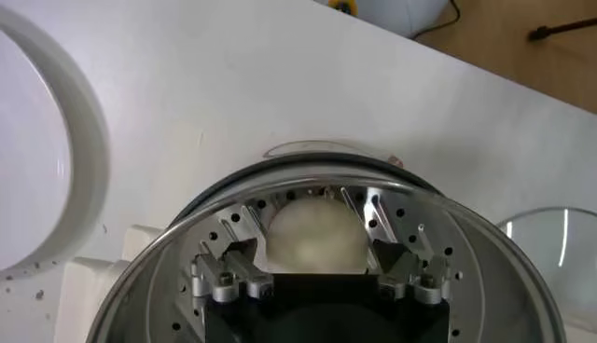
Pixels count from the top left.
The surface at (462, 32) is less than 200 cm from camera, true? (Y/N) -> Y
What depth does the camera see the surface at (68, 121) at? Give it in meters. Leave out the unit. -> 0.350
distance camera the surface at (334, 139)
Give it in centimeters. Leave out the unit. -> 36.9
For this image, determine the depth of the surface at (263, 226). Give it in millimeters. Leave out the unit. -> 240
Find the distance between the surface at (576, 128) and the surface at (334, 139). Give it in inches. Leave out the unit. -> 12.0
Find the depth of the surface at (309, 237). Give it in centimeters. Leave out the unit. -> 21.9
